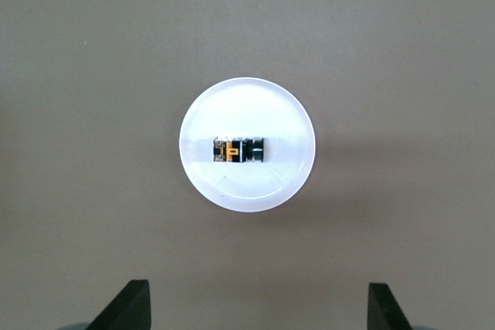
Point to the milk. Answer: I can't see the milk here.
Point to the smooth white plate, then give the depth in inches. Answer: x=208, y=189, 20.8 in
